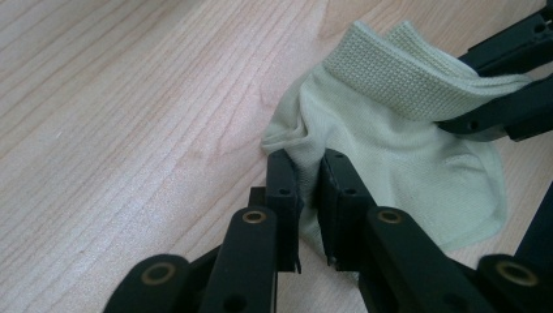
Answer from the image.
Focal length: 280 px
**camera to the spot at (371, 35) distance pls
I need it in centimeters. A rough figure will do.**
8 centimeters

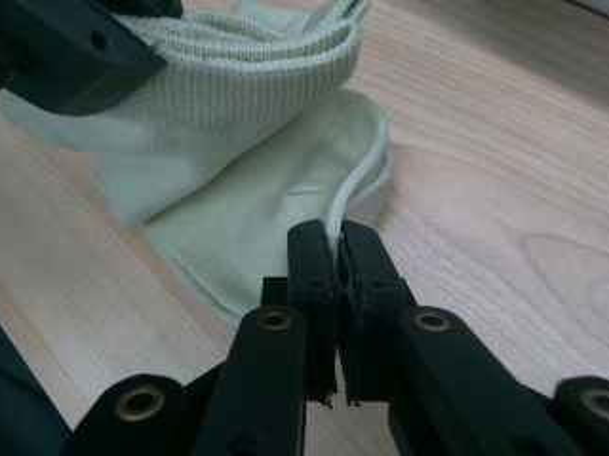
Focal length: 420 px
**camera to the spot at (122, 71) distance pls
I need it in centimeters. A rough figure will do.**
7 centimeters

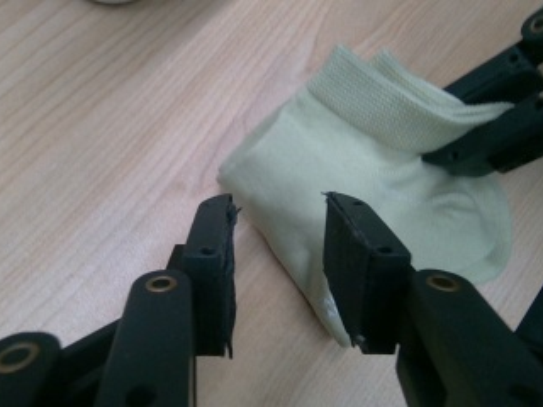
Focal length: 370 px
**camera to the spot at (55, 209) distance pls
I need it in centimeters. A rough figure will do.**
13 centimeters

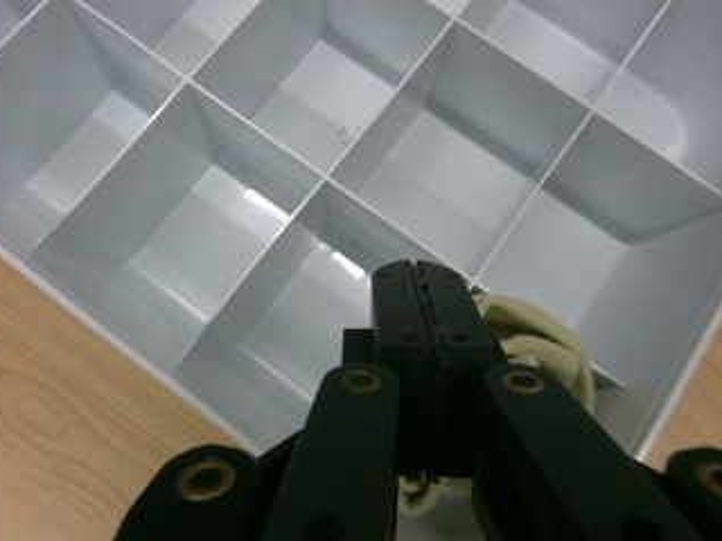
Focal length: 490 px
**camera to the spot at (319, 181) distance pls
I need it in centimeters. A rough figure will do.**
17 centimeters

